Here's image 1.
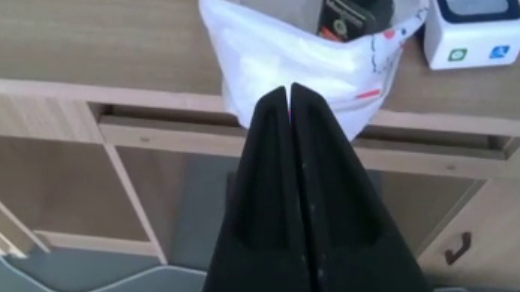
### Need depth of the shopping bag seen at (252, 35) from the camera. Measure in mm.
437

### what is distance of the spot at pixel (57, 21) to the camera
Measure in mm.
549

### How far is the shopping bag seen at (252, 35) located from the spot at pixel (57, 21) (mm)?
257

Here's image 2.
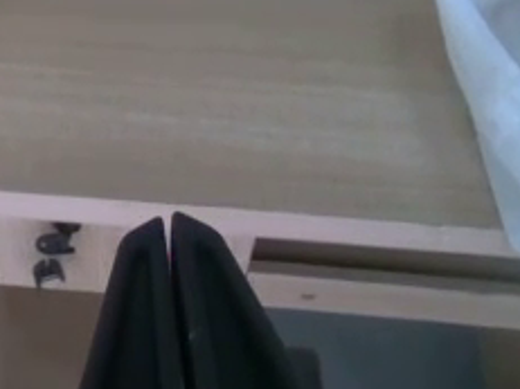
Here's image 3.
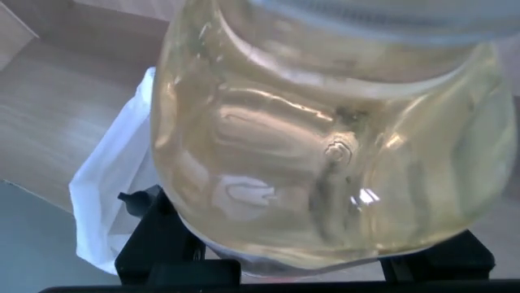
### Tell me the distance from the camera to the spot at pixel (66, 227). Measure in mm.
1218

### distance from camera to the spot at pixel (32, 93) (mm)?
614

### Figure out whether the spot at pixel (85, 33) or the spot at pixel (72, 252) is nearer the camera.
spot at pixel (85, 33)

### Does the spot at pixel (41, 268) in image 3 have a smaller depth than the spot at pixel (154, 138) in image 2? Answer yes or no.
no

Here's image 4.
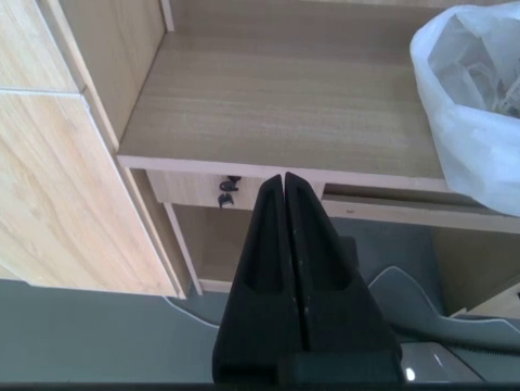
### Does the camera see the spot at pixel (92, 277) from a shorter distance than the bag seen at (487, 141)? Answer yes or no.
no

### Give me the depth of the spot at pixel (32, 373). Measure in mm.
1000

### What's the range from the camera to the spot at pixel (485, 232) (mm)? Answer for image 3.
398

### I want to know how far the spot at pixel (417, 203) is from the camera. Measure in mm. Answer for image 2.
559

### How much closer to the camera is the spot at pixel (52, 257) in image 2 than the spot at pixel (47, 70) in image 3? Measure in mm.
88

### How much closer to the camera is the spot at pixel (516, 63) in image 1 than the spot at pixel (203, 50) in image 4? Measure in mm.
116

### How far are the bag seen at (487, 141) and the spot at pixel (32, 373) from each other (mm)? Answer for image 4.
1244

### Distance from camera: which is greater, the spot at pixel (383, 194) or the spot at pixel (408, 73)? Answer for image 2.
spot at pixel (408, 73)

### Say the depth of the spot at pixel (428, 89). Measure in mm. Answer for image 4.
523

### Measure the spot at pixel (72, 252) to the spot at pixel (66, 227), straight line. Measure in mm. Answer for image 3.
129

